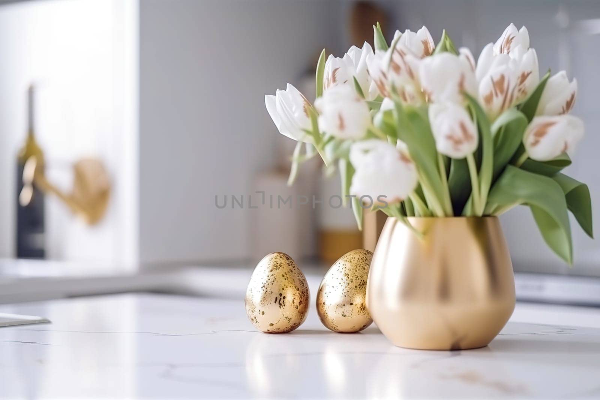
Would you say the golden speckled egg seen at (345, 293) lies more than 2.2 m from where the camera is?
Nope
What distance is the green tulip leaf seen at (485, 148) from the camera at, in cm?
About 81.7 cm
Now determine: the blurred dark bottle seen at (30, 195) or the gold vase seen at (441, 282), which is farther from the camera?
The blurred dark bottle
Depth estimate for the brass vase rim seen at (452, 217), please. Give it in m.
About 0.855 m
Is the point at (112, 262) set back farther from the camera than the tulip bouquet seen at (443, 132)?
Yep
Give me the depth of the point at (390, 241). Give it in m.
About 0.876 m
